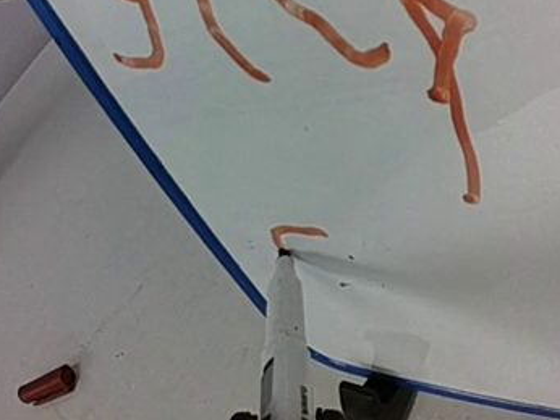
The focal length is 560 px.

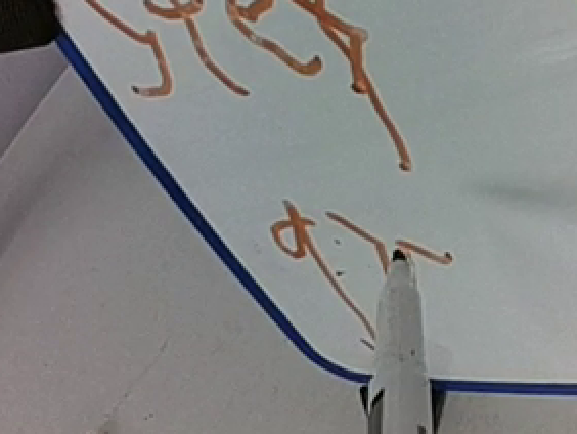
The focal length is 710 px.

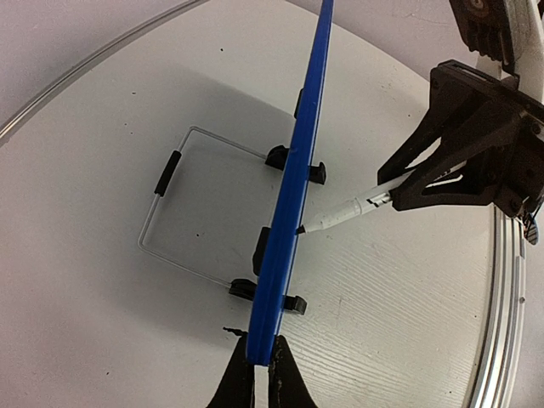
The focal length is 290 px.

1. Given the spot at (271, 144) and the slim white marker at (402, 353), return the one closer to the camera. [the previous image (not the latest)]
slim white marker at (402, 353)
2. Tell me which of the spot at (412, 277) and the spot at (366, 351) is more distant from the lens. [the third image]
spot at (412, 277)
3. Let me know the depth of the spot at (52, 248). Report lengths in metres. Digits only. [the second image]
0.483
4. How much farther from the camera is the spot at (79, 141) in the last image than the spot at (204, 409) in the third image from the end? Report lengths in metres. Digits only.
0.067
